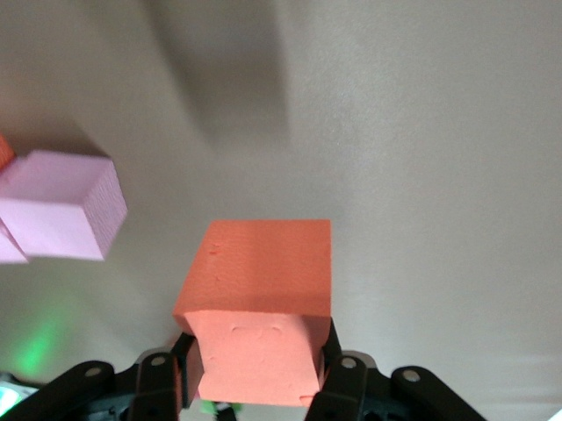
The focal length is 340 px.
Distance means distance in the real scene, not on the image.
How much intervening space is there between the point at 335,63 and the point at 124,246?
0.270m

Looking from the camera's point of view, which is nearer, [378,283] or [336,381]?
[336,381]

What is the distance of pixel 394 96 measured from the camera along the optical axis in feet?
0.772

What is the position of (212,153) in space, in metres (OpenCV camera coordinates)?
(-0.057, -0.048, 0.271)

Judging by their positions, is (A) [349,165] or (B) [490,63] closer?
(B) [490,63]

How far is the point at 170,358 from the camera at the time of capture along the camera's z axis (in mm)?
116

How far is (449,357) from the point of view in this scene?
1.658ft

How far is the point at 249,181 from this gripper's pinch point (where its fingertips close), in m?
0.155

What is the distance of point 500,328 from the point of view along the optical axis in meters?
0.446

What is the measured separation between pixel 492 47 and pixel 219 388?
25.0cm

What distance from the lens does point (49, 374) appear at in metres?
0.583

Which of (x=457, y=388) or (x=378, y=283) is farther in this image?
(x=457, y=388)

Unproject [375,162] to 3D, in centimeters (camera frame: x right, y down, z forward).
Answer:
(7.4, -4.2, 27.3)

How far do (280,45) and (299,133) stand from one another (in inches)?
2.55

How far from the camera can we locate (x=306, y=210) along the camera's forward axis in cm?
31.0

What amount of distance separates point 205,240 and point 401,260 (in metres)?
0.257

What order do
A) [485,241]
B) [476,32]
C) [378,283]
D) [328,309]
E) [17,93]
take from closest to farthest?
1. [328,309]
2. [476,32]
3. [17,93]
4. [485,241]
5. [378,283]

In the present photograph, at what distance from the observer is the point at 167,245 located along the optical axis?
347mm

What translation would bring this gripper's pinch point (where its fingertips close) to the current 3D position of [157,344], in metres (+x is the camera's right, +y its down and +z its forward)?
(-0.175, 0.129, 0.332)

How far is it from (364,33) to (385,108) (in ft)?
0.176

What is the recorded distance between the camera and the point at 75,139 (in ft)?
0.865

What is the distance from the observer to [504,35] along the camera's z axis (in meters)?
0.208

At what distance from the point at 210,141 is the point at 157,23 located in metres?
0.086

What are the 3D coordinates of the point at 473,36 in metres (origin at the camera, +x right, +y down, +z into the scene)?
(0.117, -0.110, 0.208)

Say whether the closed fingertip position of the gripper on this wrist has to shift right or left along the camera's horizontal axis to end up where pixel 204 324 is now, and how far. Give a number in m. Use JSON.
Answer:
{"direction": "left", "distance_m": 0.019}

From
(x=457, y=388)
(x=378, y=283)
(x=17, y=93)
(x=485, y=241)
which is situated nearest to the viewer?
(x=17, y=93)

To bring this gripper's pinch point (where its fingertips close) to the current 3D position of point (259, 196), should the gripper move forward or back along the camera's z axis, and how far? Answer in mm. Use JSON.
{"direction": "forward", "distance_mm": 136}
